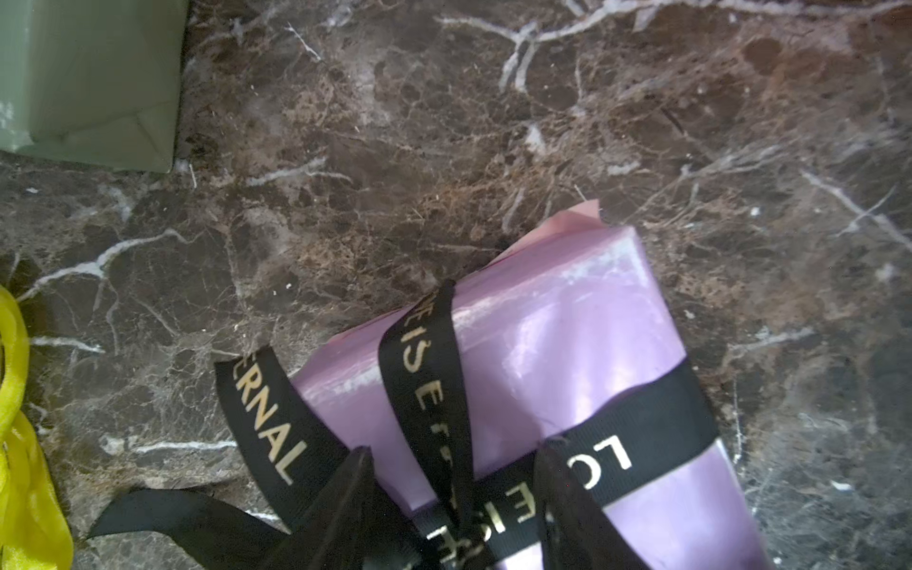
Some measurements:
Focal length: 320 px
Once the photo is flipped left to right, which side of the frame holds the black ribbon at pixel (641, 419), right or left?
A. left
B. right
A. left
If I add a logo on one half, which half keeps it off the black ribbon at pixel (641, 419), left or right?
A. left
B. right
A. left
